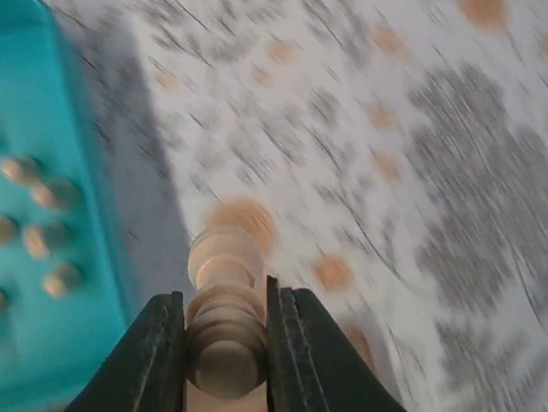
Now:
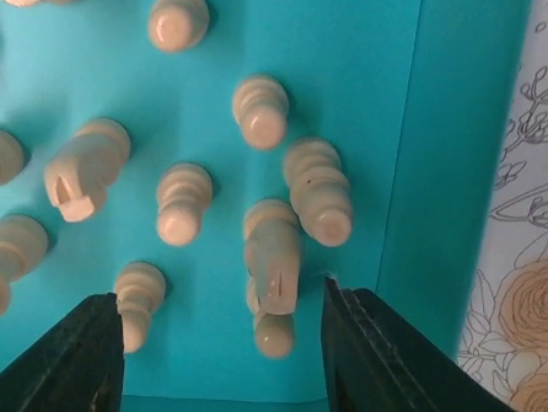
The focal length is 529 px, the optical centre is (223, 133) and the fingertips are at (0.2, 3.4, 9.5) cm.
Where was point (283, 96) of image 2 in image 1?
[31, 160]
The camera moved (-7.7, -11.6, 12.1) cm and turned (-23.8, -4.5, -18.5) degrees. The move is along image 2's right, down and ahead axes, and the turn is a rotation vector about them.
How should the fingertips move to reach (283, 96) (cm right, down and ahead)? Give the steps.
Match in image 1: (31, 160)
Lens distortion: small
Without the rotation = (31, 160) rotated by (23.8, 4.5, 18.5) degrees = (100, -125)
Disparity in y = -125 - 96 = -221 px
Pixels from centre = -125 - 133 = -258 px
Depth = (focal length * move down - pixels from centre * move ahead) / disparity = (529 * (-11.6) - (-258) * 12.1) / (-221) = (-6136.4 - (-3121.8)) / (-221) = -3014.6 / (-221) = 13.6 cm
Right of the camera = (x - centre x) * depth / focal length = (283 - 223) * 13.6 / 529 = 1.5 cm
Down from the camera = (y - centre y) * depth / focal length = (96 - 133) * 13.6 / 529 = -1.0 cm
Offset = (right, down, depth) - fingertips = (1.5, -1.0, 13.6) - (0.2, 3.4, 9.5) = (1.3, -4.4, 4.1) cm
If I closed now, would that point be between the fingertips? no
